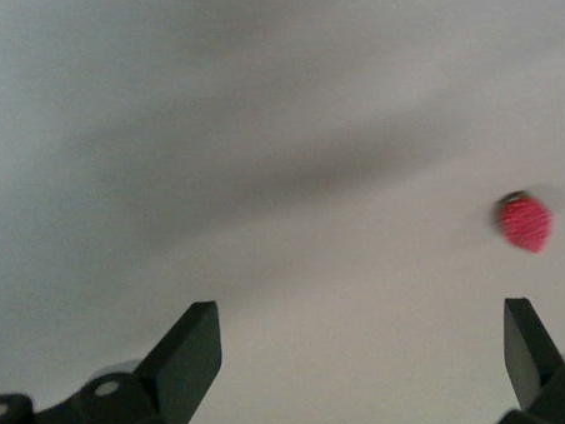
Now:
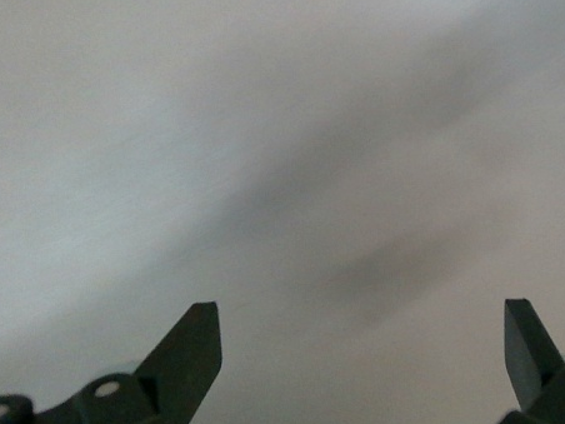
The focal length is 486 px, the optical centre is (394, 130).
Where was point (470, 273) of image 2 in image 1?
out of view
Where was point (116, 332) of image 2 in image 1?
out of view
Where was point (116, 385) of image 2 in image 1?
on the gripper
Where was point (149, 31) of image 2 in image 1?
out of view
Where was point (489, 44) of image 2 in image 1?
out of view
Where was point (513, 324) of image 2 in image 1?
on the gripper
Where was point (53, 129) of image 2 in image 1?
out of view
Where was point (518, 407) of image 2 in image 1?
on the gripper
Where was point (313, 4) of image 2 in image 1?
out of view
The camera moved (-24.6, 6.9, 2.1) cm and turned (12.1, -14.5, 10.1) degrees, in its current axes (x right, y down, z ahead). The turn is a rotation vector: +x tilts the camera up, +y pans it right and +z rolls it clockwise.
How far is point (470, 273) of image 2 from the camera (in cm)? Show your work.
Same point in image 1: out of view, so can't triangulate
Depth by eye ≈ 27.0 cm
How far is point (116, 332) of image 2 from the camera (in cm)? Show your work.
Same point in image 1: out of view, so can't triangulate
Depth by eye ≈ 28.6 cm
